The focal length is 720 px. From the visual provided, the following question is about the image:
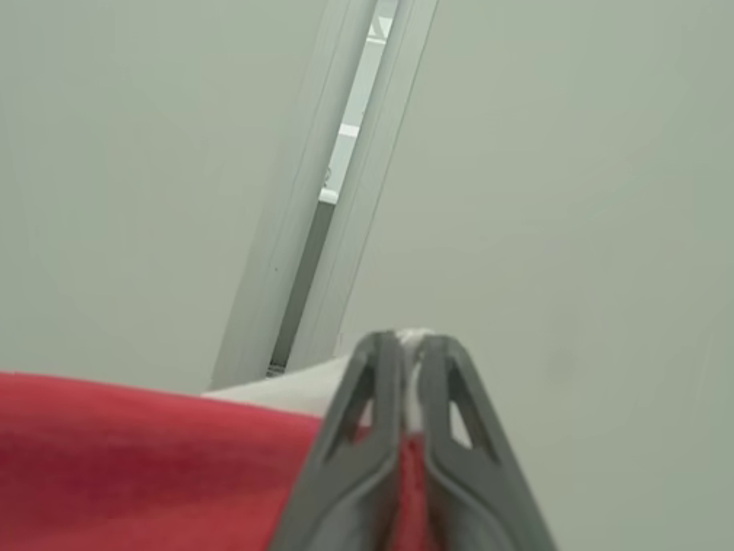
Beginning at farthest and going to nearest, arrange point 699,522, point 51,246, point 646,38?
point 51,246 > point 646,38 > point 699,522

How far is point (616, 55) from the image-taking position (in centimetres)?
54.1

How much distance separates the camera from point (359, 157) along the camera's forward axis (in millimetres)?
566

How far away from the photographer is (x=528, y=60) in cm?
55.2

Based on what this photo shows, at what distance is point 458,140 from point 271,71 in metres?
0.168

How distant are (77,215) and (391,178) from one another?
0.265 metres

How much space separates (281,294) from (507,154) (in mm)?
207

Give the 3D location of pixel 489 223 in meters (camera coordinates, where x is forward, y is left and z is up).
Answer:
(0.544, -0.093, 0.039)

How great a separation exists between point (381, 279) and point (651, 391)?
21.2 cm

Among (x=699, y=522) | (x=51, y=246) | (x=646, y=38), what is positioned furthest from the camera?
(x=51, y=246)

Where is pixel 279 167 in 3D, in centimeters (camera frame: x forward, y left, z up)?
(58.5, 6.9, 8.6)

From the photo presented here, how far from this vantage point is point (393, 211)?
55.7 cm

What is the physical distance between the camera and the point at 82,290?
0.598m

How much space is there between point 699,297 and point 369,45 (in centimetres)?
31.6

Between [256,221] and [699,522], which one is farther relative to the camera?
[256,221]

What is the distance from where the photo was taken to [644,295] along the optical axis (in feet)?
1.699

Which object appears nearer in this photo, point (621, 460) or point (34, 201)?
point (621, 460)

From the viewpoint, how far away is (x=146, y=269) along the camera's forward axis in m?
0.594

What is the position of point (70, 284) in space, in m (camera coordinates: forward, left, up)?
(0.600, 0.243, -0.007)

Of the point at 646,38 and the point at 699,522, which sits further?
the point at 646,38

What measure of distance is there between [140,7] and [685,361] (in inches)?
20.52

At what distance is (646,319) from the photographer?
20.29 inches

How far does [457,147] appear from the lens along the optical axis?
0.554 m
